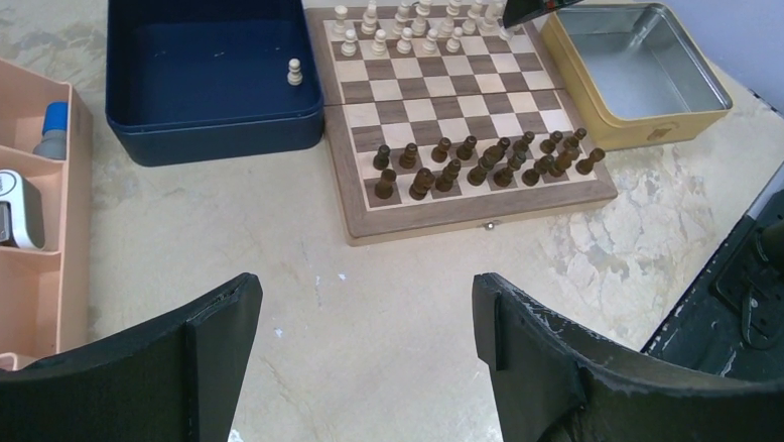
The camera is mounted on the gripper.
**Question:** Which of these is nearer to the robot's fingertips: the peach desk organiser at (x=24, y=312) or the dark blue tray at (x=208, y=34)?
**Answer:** the peach desk organiser

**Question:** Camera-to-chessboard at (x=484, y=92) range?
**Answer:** roughly 0.484 meters

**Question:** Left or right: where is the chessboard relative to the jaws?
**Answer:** right

